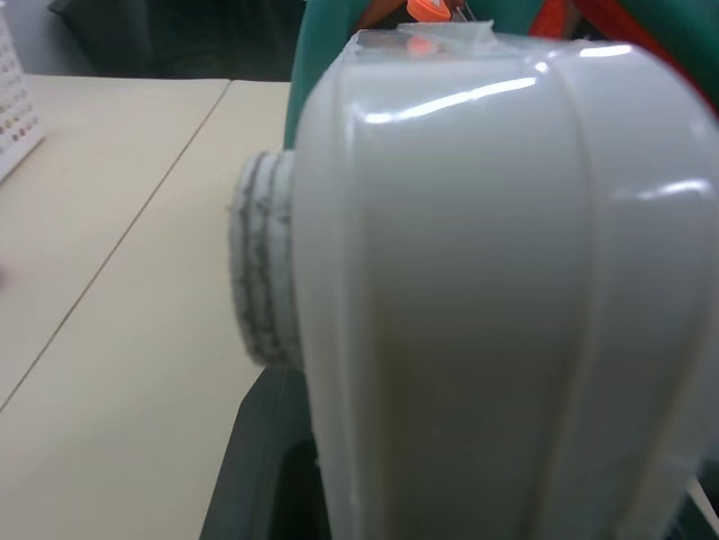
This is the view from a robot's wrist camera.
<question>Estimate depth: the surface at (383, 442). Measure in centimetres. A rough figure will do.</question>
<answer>approx. 5 centimetres</answer>
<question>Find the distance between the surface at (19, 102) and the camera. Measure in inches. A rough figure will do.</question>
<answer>approx. 19 inches</answer>
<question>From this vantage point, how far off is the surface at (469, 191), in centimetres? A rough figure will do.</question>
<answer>approx. 5 centimetres</answer>
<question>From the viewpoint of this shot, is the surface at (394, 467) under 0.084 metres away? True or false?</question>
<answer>true</answer>
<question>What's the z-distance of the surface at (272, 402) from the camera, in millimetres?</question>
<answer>approx. 64 millimetres</answer>
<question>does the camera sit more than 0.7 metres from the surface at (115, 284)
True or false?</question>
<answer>false</answer>
